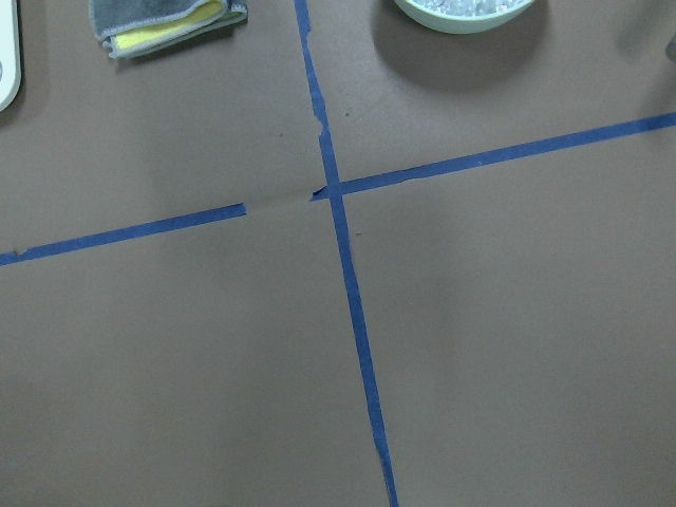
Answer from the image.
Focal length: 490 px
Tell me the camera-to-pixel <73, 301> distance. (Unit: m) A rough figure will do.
~0.39 metres
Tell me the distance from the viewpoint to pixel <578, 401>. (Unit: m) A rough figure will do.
~0.35 metres
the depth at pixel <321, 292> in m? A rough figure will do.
~0.37 metres
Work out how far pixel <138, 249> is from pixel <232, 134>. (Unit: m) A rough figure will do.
~0.12 metres
